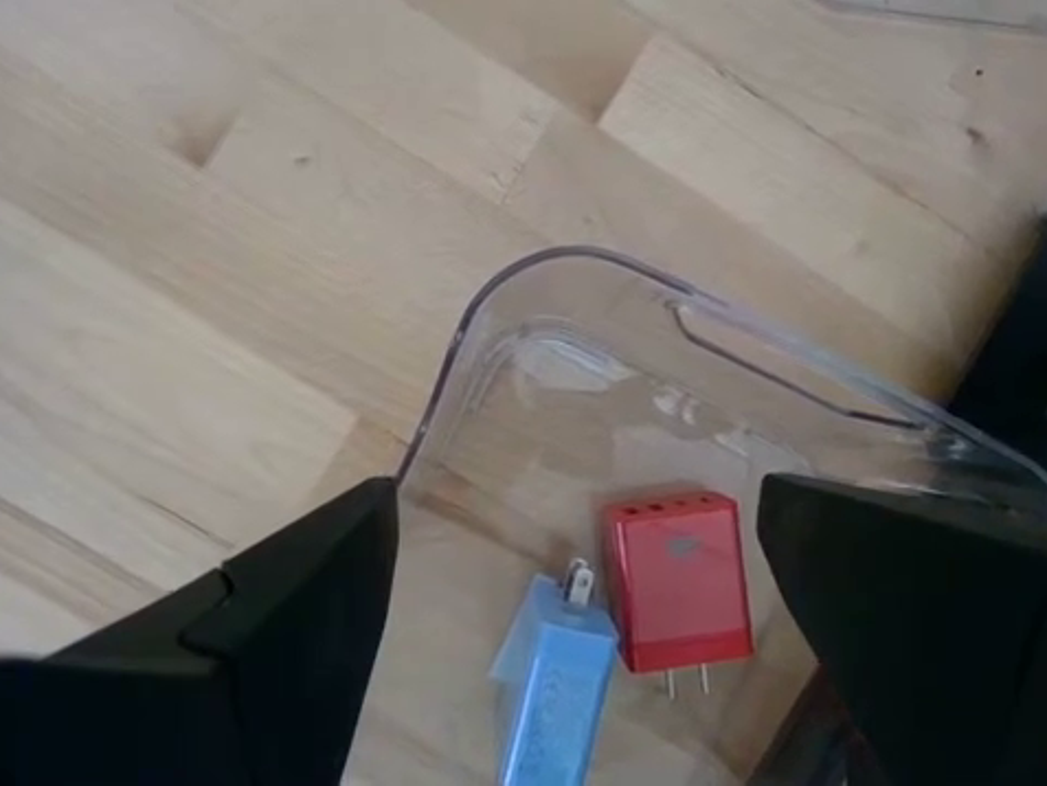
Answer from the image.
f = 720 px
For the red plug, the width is 0.049 metres.
